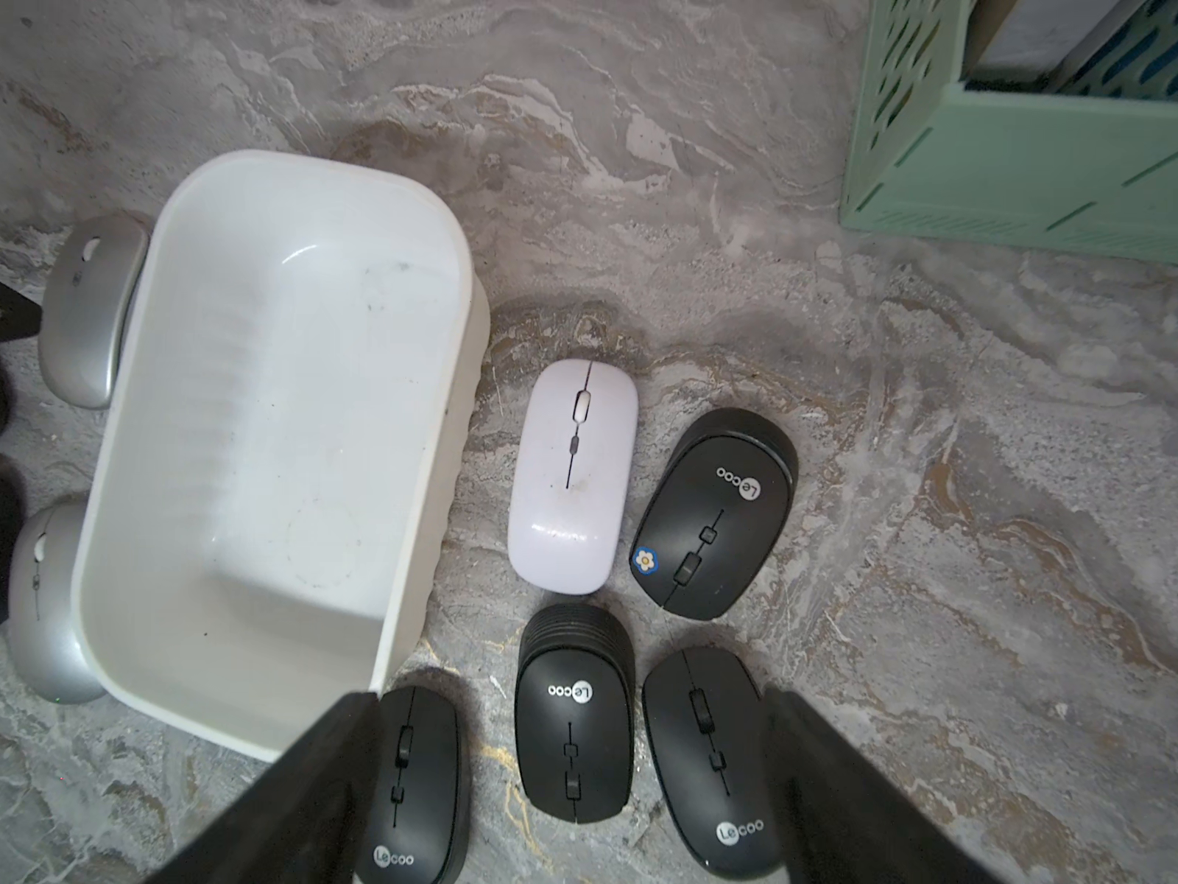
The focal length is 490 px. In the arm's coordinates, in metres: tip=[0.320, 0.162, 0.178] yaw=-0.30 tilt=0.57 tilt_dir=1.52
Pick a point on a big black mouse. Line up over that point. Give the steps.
Big black mouse: pixel (702, 710)
Where the gripper would land: (625, 567)
Offset right in the image ≈ 0.038 m
Offset up in the image ≈ -0.057 m
Image right, in the arm's axes = (cos(yaw), sin(yaw)) = (cos(-0.30), sin(-0.30)) = (0.955, -0.296)
Image up, in the arm's axes = (-sin(yaw), cos(yaw)) = (0.296, 0.955)
Move = offset right × image right + offset up × image up = 0.038 × (0.955, -0.296) + (-0.057) × (0.296, 0.955) = (0.019, -0.066) m
Target = tip + move = (0.320, 0.162) + (0.019, -0.066) = (0.339, 0.096) m
Length of the move = √(0.019² + (-0.066)²) = 0.069 m
Lined up to begin with (within 0.02 m)? 0.069 ≥ 0.02, so no
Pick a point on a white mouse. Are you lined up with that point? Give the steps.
White mouse: pixel (580, 421)
Where the gripper would land: (625, 567)
Offset right in the image ≈ -0.020 m
Offset up in the image ≈ 0.069 m
Image right, in the arm's axes = (cos(yaw), sin(yaw)) = (cos(-0.30), sin(-0.30)) = (0.955, -0.296)
Image up, in the arm's axes = (-sin(yaw), cos(yaw)) = (0.296, 0.955)
Move = offset right × image right + offset up × image up = -0.020 × (0.955, -0.296) + 0.069 × (0.296, 0.955) = (0.001, 0.072) m
Target = tip + move = (0.320, 0.162) + (0.001, 0.072) = (0.321, 0.234) m
Length of the move = √(0.001² + 0.072²) = 0.072 m
Lined up (within 0.02 m)? 0.072 ≥ 0.02, so no
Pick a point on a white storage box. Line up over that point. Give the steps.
White storage box: pixel (310, 323)
Where the gripper would land: (625, 567)
Offset right in the image ≈ -0.184 m
Offset up in the image ≈ 0.126 m
Image right, in the arm's axes = (cos(yaw), sin(yaw)) = (cos(-0.30), sin(-0.30)) = (0.955, -0.296)
Image up, in the arm's axes = (-sin(yaw), cos(yaw)) = (0.296, 0.955)
Move = offset right × image right + offset up × image up = -0.184 × (0.955, -0.296) + 0.126 × (0.296, 0.955) = (-0.138, 0.175) m
Target = tip + move = (0.320, 0.162) + (-0.138, 0.175) = (0.182, 0.337) m
Length of the move = √((-0.138)² + 0.175²) = 0.223 m
Lined up to begin with (within 0.02 m)? 0.223 ≥ 0.02, so no
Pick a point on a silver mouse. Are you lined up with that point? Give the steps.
Silver mouse: pixel (45, 646)
Where the gripper would land: (625, 567)
Offset right in the image ≈ -0.330 m
Offset up in the image ≈ -0.050 m
Image right, in the arm's axes = (cos(yaw), sin(yaw)) = (cos(-0.30), sin(-0.30)) = (0.955, -0.296)
Image up, in the arm's axes = (-sin(yaw), cos(yaw)) = (0.296, 0.955)
Move = offset right × image right + offset up × image up = -0.330 × (0.955, -0.296) + (-0.050) × (0.296, 0.955) = (-0.330, 0.050) m
Target = tip + move = (0.320, 0.162) + (-0.330, 0.050) = (-0.010, 0.212) m
Length of the move = √((-0.330)² + 0.050²) = 0.334 m
Lined up (within 0.02 m)? 0.334 ≥ 0.02, so no
